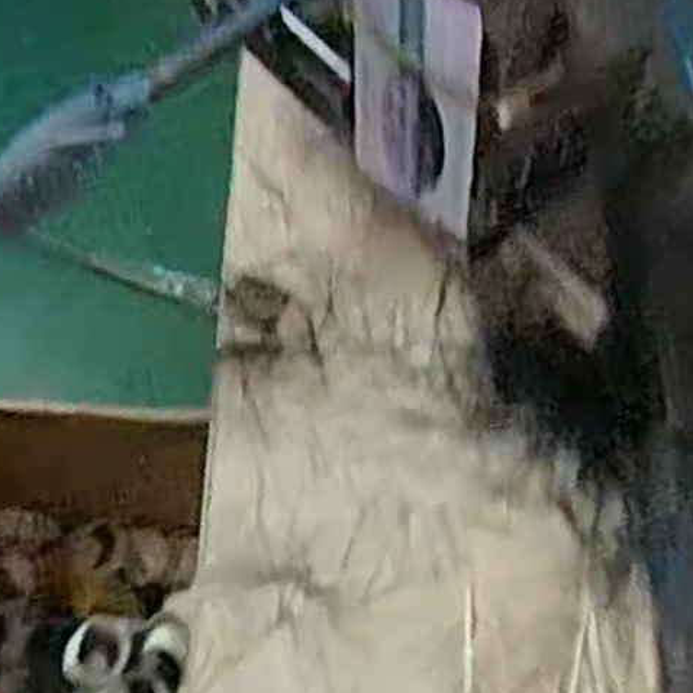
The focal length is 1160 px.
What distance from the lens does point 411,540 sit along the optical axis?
0.42 metres

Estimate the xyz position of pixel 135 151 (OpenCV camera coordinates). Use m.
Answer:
(-0.221, -0.204, 1.200)

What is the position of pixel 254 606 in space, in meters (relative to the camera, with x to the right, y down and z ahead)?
(-0.033, 0.092, 0.408)

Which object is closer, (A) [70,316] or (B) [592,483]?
(B) [592,483]

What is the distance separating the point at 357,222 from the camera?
50.6 cm

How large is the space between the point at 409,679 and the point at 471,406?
0.11 meters

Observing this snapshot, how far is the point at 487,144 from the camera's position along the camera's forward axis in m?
0.37

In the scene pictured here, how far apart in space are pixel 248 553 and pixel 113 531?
639mm

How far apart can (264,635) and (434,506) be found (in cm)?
7.9

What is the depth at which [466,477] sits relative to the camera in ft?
1.44

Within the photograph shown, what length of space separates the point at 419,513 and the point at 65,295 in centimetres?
92.8

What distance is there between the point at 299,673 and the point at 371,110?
0.638 ft

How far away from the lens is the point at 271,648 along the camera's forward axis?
401mm

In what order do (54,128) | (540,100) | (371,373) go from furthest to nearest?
1. (371,373)
2. (54,128)
3. (540,100)

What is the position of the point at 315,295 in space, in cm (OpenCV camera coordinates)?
(-1.3, -2.1, 47.7)

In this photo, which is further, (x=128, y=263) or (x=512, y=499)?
(x=128, y=263)

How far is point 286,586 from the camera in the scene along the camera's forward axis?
16.25 inches

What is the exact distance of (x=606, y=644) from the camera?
40.7 cm

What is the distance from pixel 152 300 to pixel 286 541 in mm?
884

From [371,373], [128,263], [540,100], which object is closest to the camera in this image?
[540,100]

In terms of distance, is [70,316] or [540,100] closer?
[540,100]

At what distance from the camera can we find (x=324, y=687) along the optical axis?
1.293 feet

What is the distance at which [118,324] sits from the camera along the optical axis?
1.28 meters
